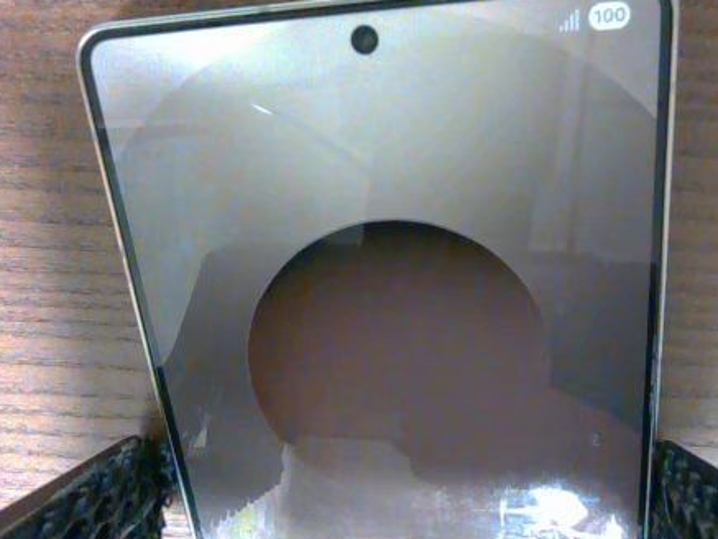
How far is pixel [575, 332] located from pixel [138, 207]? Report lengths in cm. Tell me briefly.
Somewhere around 6.6 cm.
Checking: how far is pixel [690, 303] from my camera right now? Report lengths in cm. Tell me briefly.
Approximately 8.1 cm.
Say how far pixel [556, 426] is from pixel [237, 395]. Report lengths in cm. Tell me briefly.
About 5.0 cm, straight-line.
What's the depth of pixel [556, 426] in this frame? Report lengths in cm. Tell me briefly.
Somewhere near 8.1 cm.
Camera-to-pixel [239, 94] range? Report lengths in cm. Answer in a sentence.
Pixel [239, 94] sits about 7.2 cm away.
